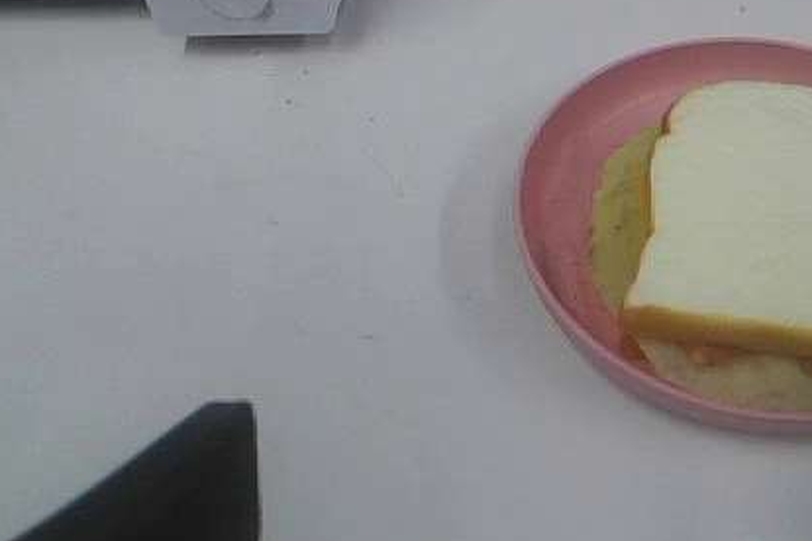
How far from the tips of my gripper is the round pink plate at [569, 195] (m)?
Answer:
0.329
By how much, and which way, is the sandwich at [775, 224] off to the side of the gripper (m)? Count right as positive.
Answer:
0.096
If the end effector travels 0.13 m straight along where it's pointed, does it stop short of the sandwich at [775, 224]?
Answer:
yes
